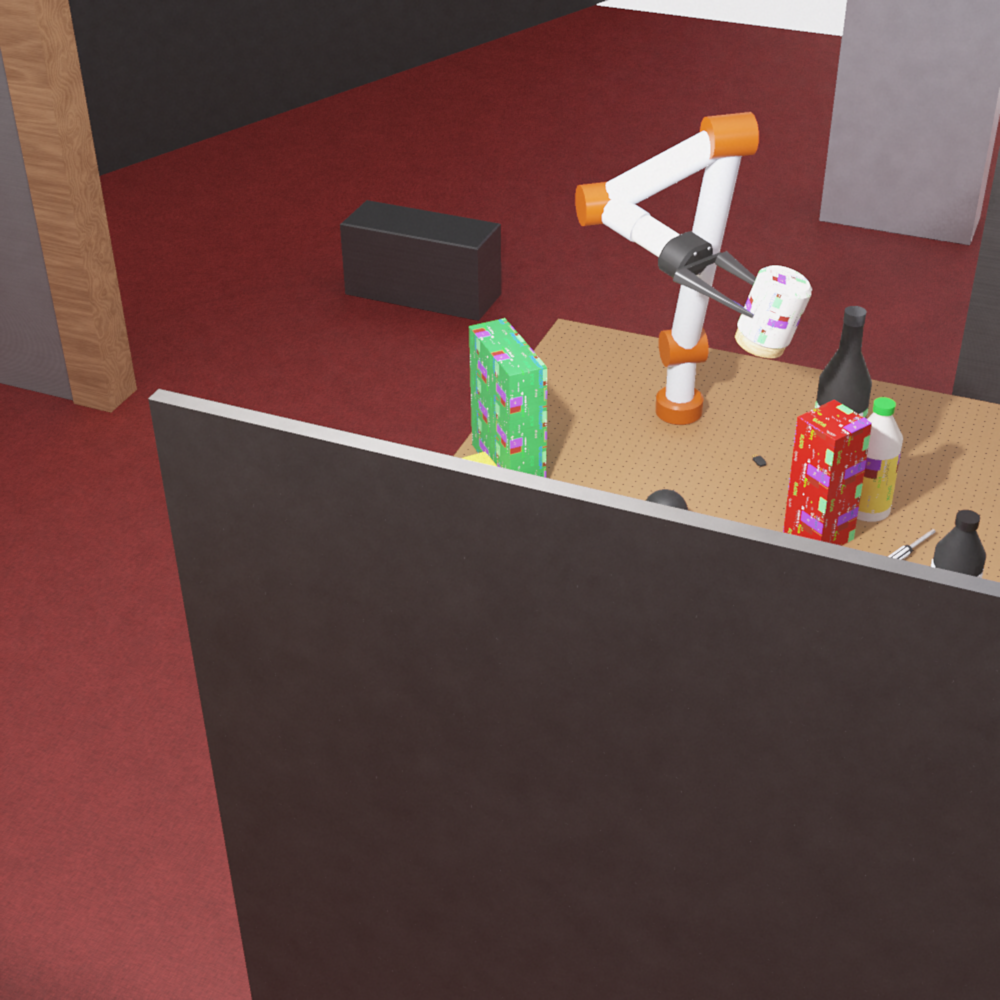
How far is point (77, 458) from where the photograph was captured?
3.835 metres

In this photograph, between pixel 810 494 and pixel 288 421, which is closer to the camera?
pixel 288 421

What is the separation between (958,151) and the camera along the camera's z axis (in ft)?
14.933

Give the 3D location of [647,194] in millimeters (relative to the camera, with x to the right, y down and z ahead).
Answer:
(205, -424, 2146)

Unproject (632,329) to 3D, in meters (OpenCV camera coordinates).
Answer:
(0.370, -0.477, 4.317)

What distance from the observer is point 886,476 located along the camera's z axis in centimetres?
222.6

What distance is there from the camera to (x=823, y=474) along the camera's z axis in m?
2.128

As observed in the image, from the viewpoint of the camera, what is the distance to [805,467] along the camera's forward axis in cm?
215.4

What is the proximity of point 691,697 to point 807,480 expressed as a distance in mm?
719

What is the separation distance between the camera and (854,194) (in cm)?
475.1

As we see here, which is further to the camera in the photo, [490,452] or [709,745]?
[490,452]

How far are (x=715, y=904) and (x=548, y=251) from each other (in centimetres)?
325.0

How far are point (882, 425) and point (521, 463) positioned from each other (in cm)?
52.4

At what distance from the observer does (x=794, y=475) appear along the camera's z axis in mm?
2181

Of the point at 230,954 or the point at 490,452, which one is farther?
the point at 230,954

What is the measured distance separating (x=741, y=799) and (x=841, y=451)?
684 mm

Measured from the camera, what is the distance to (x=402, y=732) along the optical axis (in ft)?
5.651
